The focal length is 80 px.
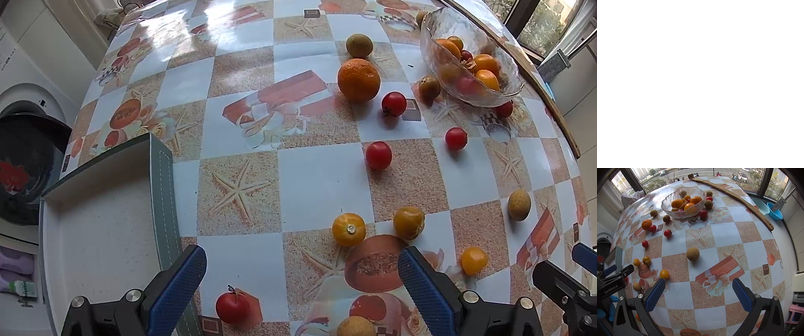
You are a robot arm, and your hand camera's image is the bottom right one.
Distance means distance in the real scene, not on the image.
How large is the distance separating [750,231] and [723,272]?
133 millimetres

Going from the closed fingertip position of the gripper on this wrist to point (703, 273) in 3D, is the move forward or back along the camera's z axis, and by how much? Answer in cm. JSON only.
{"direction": "forward", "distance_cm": 3.0}

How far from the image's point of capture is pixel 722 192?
0.222m

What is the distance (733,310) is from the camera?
0.129 meters

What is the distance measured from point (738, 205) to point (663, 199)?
29.9 centimetres

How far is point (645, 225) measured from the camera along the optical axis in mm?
191

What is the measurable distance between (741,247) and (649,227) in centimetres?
26.3

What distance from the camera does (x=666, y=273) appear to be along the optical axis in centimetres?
15.7

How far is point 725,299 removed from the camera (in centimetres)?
13.9

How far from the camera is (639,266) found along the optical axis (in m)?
0.186

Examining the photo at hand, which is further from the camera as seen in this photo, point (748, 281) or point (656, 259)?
point (656, 259)

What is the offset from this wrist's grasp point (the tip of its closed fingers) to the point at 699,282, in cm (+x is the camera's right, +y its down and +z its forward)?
(0.1, 1.6, 2.7)

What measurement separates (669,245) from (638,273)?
0.131m

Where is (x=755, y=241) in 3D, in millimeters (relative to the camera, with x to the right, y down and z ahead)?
(143, -39, 161)

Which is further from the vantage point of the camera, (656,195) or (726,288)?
(656,195)

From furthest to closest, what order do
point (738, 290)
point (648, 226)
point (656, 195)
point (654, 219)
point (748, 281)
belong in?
point (656, 195) > point (654, 219) > point (648, 226) > point (748, 281) > point (738, 290)

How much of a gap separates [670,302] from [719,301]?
10.9 centimetres

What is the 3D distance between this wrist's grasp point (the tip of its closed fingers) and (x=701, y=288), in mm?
36

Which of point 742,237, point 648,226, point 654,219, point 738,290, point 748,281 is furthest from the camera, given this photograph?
point 654,219

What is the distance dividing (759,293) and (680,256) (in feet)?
0.676

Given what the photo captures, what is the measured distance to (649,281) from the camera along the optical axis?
6.70 inches

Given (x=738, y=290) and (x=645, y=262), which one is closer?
(x=738, y=290)

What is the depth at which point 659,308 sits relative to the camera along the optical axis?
0.489ft

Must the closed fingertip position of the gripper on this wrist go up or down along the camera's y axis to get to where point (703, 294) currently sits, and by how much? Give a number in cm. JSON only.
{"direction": "down", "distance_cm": 4.2}

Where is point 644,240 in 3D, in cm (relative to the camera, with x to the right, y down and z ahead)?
(-17.4, -5.2, 20.7)

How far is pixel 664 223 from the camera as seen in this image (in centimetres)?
21.1

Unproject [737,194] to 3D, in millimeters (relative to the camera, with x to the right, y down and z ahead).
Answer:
(152, -241, 208)
